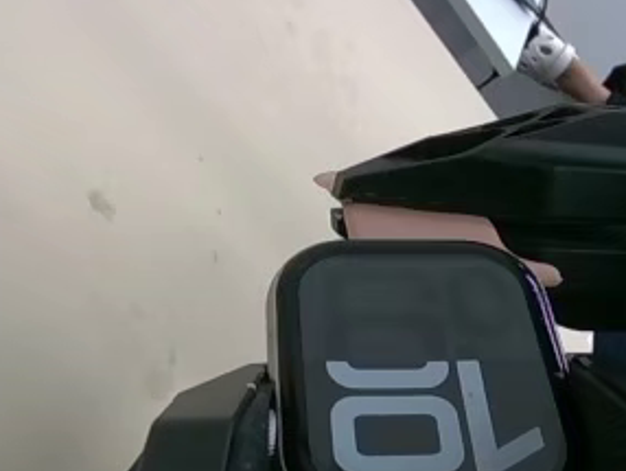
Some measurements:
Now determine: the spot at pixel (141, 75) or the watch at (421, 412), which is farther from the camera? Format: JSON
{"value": "spot at pixel (141, 75)"}
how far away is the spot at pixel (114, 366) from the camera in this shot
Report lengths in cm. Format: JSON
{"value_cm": 21.0}
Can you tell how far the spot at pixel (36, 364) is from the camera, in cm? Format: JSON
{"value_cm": 19.4}
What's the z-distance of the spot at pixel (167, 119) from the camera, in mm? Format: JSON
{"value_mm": 281}
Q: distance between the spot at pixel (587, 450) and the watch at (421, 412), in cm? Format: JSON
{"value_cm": 1.8}
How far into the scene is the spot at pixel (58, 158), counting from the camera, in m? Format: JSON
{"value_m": 0.235}
